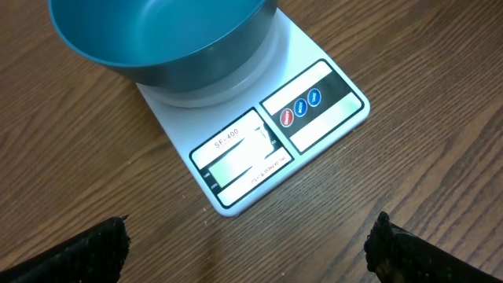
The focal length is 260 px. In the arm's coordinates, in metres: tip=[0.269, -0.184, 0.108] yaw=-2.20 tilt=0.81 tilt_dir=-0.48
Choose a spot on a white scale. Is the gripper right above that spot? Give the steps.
White scale: pixel (248, 126)
Where the gripper would land: (273, 233)
Error right in the picture ~ -0.017 m
Error up in the picture ~ 0.083 m
Picture right, in the arm's axes = (cos(yaw), sin(yaw)) = (cos(-2.20), sin(-2.20)) = (-0.589, -0.808)
Picture up, in the arm's axes = (-sin(yaw), cos(yaw)) = (0.808, -0.589)
Move = error right * picture right + error up * picture up = -0.017 * (-0.589, -0.808) + 0.083 * (0.808, -0.589) = (0.077, -0.035) m
Goal = tip + move = (0.269, -0.184) + (0.077, -0.035) = (0.346, -0.219) m
Distance to move = sqrt(0.077**2 + (-0.035)**2) = 0.085 m
Lined up (within 0.02 m)? 0.085 >= 0.02, so no
